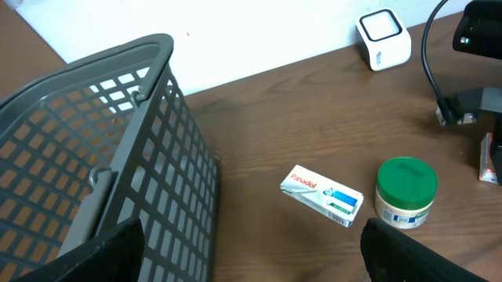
**Question:** In a left-to-right scan of the image, is the green-lidded jar met after or before the midpoint?
**Answer:** After.

**Question:** To find the green-lidded jar in a copy of this photo flipped top-to-bottom, should you look on the right or left?
**Answer:** Right.

